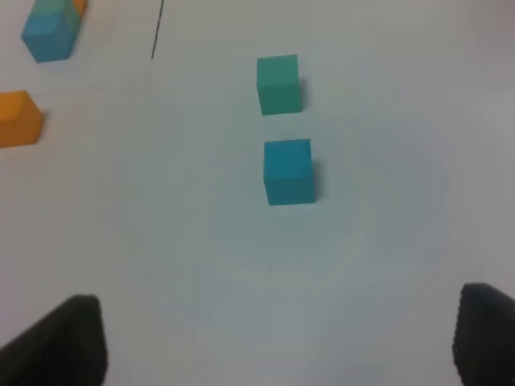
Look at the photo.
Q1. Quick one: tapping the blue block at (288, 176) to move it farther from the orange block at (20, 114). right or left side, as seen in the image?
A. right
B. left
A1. B.

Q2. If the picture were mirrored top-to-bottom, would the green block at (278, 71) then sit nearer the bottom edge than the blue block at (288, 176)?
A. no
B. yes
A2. B.

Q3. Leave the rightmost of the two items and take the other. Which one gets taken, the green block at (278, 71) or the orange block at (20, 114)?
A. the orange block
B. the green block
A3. A.

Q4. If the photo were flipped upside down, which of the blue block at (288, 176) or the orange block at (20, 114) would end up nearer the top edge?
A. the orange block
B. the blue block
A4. B.

